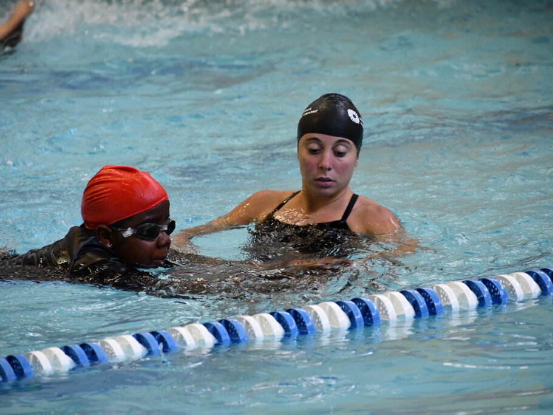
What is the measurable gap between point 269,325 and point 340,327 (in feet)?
1.31

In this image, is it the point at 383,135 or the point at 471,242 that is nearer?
the point at 471,242

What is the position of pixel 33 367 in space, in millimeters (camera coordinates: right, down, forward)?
(-1116, 736, 6239)

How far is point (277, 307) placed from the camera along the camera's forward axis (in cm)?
753

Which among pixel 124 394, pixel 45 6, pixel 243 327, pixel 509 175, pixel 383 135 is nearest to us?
pixel 124 394

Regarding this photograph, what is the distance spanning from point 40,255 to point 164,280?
86 centimetres

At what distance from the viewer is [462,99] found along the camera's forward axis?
1791 centimetres

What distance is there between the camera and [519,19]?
24985mm

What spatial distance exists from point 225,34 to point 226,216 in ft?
53.2

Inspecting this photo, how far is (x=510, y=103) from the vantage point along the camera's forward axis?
17381mm

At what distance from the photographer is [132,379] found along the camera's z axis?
20.0 feet

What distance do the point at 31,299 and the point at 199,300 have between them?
1.03m

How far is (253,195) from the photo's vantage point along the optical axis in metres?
10.2

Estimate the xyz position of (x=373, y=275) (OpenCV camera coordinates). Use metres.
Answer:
(0.59, 0.41, 8.20)

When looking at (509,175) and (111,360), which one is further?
(509,175)

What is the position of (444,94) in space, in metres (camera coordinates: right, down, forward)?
(2.27, -1.53, 18.41)

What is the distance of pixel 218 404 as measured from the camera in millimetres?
5581

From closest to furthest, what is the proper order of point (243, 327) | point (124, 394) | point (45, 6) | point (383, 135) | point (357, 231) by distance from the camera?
point (124, 394) < point (243, 327) < point (357, 231) < point (383, 135) < point (45, 6)

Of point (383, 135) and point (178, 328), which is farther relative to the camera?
point (383, 135)

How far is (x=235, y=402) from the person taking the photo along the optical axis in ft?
18.4

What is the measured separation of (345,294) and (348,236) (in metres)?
1.16

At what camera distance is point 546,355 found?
609cm

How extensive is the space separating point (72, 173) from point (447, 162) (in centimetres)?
381
